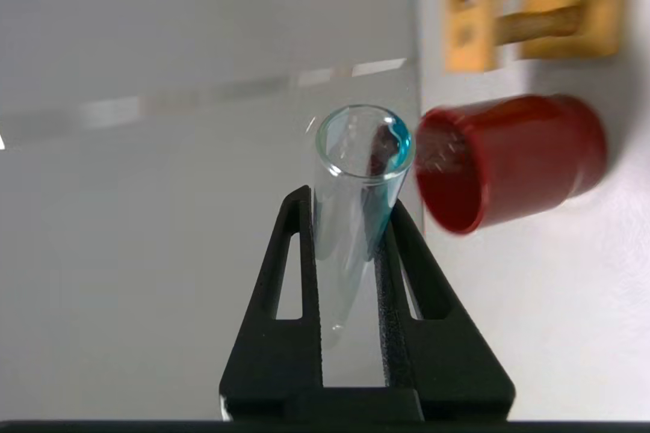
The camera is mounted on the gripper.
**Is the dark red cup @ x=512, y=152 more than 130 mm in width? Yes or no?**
no

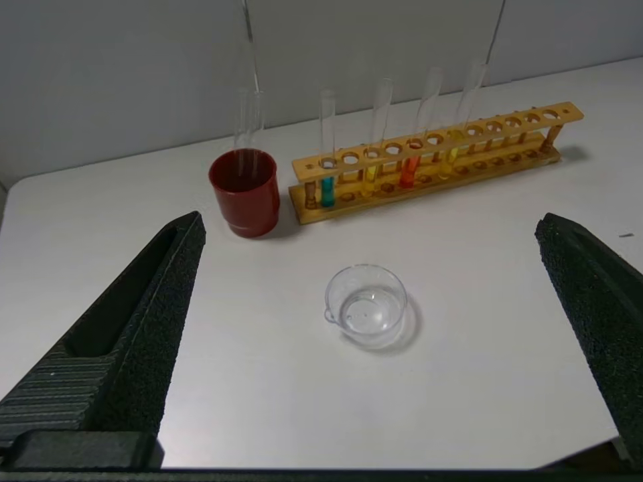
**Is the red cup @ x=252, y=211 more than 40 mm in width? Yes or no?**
yes

